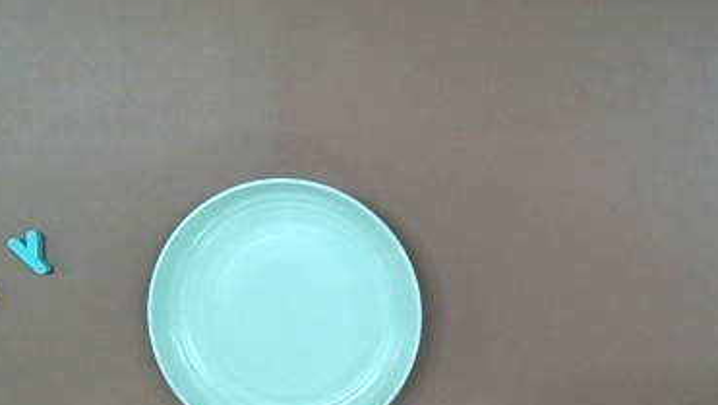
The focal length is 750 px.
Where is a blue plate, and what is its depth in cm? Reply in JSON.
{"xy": [283, 289], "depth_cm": 56.2}
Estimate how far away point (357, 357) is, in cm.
56.7
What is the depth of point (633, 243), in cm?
55.5
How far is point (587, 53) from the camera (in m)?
0.54
